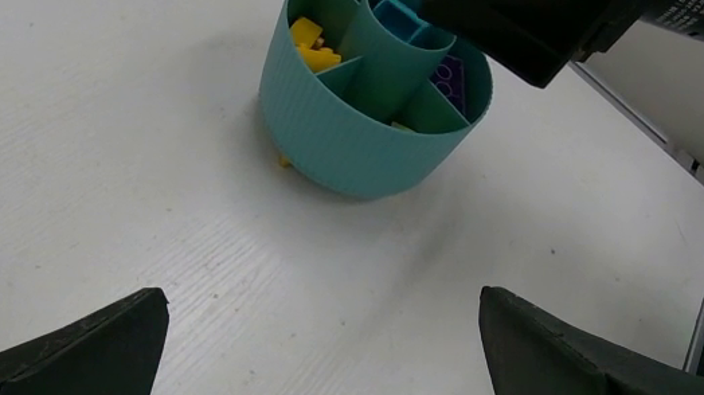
measured fingertip distance to the yellow lego near (306, 31) (centimeters): 27
